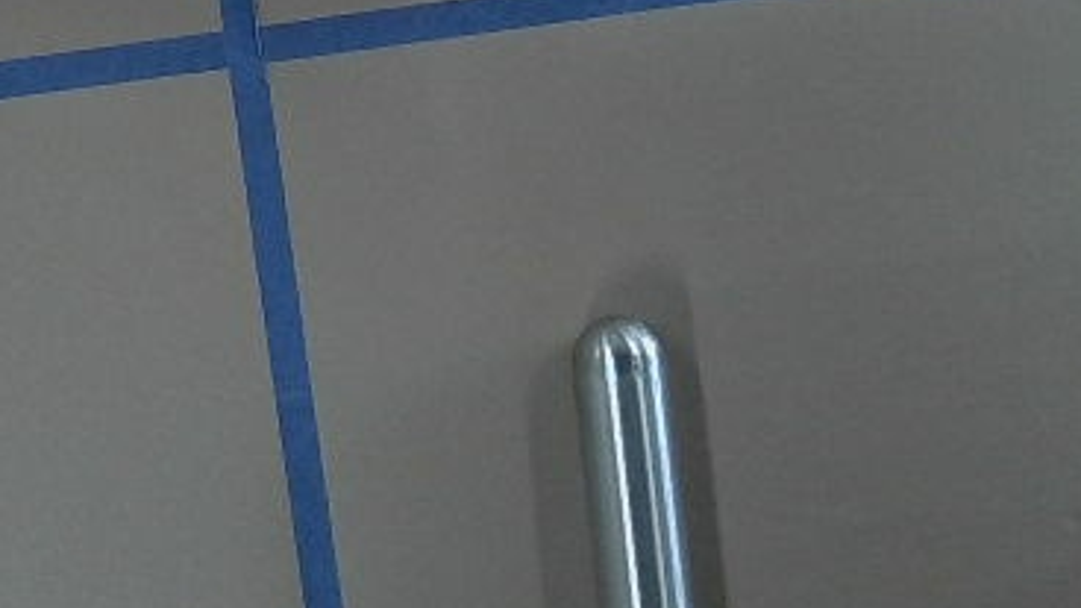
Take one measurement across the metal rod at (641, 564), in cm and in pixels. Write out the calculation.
Real size ~ 2.2 cm
Endpoints: (599, 570), (684, 560)
Size in pixels = sqrt((684 - 599)**2 + (570 - 560)**2) = 86 px
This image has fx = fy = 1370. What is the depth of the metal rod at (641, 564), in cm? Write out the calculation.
Distance = focal length * real size / size in pixels = 1370 * 2.2 / 86 = 35.0 cm
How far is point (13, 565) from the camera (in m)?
0.356
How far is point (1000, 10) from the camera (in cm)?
36.9
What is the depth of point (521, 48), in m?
0.361
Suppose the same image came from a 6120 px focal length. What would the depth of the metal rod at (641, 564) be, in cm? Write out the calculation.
Distance = focal length * real size / size in pixels = 6120 * 2.2 / 86 = 156.6 cm
